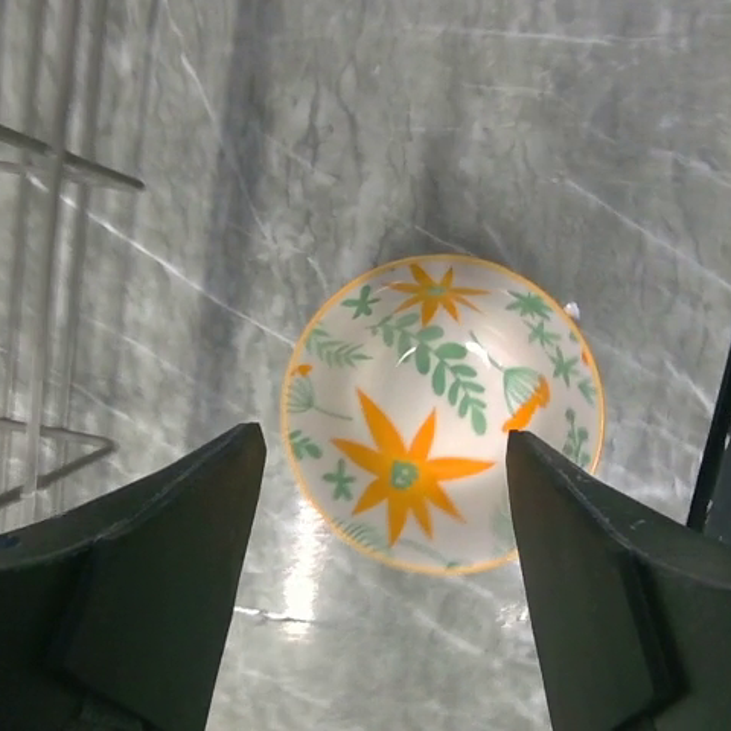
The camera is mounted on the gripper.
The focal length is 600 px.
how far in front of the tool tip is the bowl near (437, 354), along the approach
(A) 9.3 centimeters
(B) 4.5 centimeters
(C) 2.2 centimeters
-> (A) 9.3 centimeters
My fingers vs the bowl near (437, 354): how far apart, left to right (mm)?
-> 18 millimeters right.
